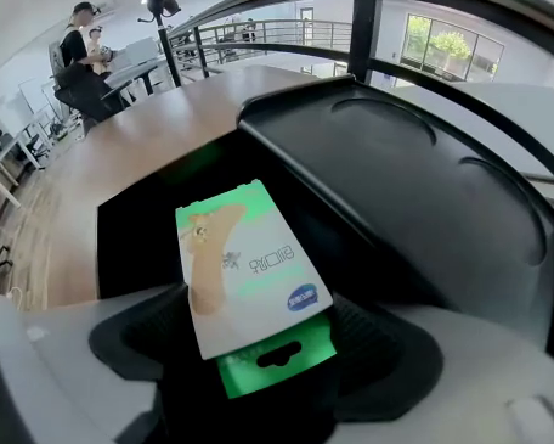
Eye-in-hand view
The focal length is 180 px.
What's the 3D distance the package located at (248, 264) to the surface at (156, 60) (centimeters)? 234.8 cm
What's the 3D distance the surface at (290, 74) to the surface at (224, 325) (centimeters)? 57.9 cm
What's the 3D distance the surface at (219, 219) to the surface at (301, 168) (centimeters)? 5.5 cm
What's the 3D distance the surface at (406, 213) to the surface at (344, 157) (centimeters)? 4.5 cm
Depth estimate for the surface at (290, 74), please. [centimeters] 42.4 cm
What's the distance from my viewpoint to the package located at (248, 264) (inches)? 3.6 in
